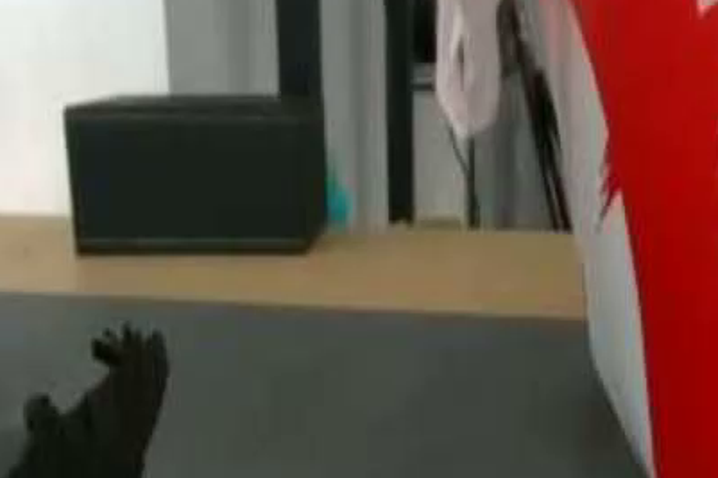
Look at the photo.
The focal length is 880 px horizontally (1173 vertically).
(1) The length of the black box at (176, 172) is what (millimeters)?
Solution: 212 mm
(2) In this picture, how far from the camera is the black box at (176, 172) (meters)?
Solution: 0.731 m
